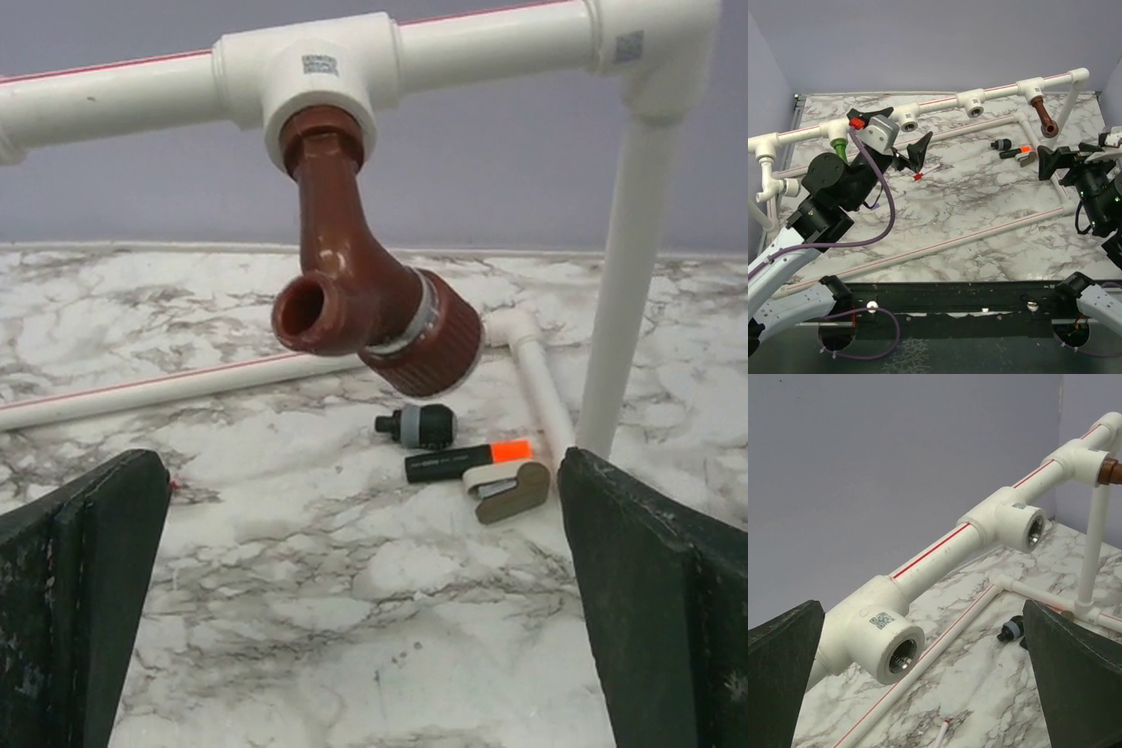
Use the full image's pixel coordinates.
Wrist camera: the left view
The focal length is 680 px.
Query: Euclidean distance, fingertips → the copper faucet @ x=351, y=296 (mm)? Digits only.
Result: 44
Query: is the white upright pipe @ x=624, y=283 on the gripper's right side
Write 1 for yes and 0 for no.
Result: 1
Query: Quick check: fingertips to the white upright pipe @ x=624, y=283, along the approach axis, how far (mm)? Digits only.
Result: 156
